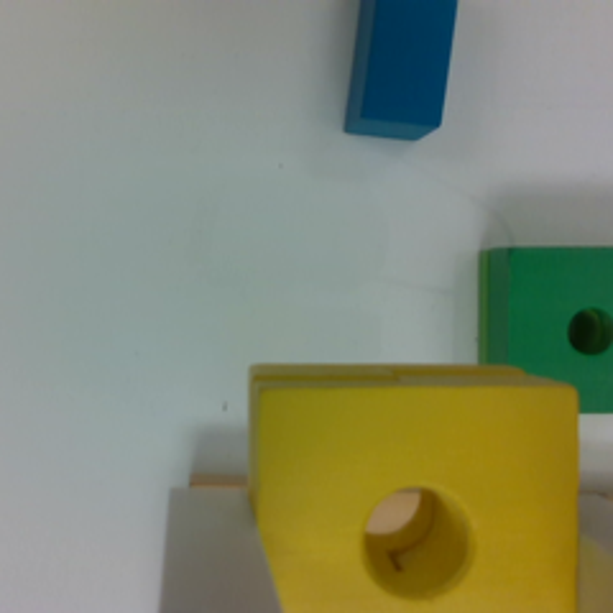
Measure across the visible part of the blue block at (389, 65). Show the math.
Actual size ≈ 3.3 cm
Edges: (356, 61), (447, 72)
Apparent size = sqrt((447 - 356)^2 + (72 - 61)^2) = 92 px
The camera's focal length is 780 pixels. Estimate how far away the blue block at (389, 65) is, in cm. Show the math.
Depth = focal length * actual size / apparent size = 780 * 3.3 / 92 = 28.0 cm
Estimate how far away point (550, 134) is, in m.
0.308
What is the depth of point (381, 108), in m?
0.282
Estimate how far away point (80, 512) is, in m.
0.314
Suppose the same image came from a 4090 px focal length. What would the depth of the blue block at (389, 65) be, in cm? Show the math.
Depth = focal length * actual size / apparent size = 4090 * 3.3 / 92 = 146.7 cm
